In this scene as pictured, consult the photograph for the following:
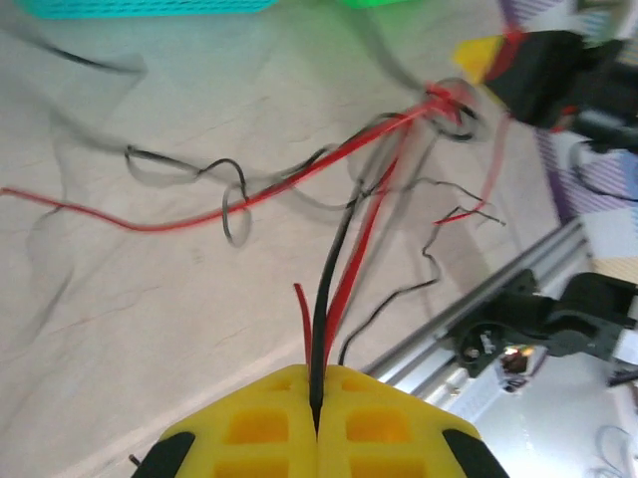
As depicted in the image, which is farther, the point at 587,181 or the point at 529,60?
the point at 587,181

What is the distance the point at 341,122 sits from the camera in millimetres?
407

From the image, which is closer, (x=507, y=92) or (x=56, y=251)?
(x=56, y=251)

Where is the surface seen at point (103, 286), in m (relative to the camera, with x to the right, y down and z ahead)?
(-0.147, 0.032, 0.273)

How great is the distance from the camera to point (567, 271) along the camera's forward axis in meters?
0.651

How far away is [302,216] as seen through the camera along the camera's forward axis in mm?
369

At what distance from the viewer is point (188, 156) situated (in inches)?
12.40

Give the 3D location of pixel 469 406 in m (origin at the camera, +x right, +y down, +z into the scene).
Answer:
(0.191, 0.204, 0.476)

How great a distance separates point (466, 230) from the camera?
19.93 inches

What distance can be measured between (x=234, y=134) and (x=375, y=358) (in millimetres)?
259

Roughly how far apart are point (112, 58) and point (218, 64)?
0.278 ft

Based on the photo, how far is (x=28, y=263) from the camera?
250 millimetres

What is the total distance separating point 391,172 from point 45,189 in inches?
12.81

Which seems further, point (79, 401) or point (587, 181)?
point (587, 181)

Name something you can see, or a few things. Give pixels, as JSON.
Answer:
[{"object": "red cable", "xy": [299, 178]}, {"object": "black cable", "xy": [330, 270]}]

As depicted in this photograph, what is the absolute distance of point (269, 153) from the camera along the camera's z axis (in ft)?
1.168

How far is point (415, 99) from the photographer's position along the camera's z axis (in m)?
0.476

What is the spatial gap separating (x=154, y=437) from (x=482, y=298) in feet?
1.359
